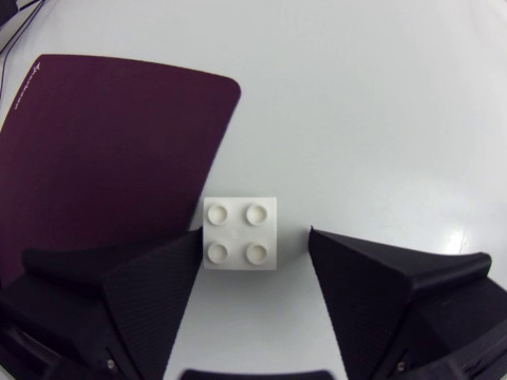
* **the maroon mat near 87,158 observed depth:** 12.7 cm
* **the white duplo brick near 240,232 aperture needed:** 3.2 cm
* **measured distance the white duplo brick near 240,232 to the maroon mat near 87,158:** 11.1 cm
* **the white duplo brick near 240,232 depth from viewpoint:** 9.9 cm
